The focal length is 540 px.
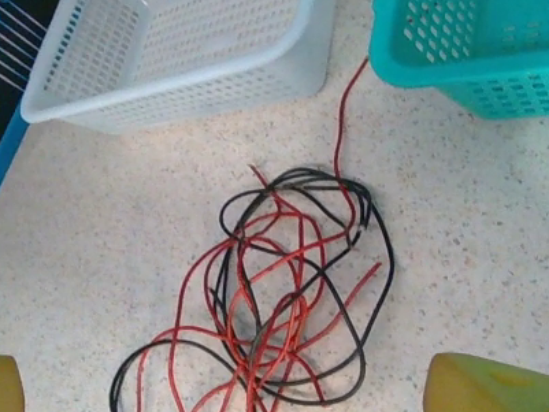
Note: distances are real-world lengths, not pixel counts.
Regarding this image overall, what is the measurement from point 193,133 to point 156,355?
22.2 cm

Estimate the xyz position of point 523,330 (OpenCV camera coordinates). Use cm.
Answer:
(14.3, 7.2, 32.9)

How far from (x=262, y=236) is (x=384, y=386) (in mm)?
152

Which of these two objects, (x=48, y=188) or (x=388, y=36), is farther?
(x=48, y=188)

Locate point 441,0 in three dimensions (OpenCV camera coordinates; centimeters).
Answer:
(11.5, -14.3, 37.9)

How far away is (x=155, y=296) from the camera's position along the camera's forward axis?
1.580 ft

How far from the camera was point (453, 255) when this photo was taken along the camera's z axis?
366mm

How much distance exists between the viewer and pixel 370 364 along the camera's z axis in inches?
14.33

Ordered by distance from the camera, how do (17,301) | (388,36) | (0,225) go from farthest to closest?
(0,225) > (17,301) > (388,36)

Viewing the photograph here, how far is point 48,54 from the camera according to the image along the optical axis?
569 mm

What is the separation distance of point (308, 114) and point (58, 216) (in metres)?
0.328

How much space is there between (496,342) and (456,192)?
0.336 ft

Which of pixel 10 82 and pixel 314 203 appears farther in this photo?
pixel 10 82

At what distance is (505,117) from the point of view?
1.219 ft

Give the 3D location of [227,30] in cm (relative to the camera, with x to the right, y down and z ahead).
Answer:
(-5.1, -19.1, 57.5)

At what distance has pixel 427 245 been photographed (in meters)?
0.377

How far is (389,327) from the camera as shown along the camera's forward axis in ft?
1.205

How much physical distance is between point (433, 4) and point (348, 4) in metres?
0.152

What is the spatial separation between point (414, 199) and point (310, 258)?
0.088m

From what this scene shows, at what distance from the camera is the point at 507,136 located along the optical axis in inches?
14.97

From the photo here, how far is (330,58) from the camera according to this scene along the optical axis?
0.490 m

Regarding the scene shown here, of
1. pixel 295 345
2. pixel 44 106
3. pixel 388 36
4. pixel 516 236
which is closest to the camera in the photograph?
pixel 388 36

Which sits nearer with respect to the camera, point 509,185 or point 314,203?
point 509,185
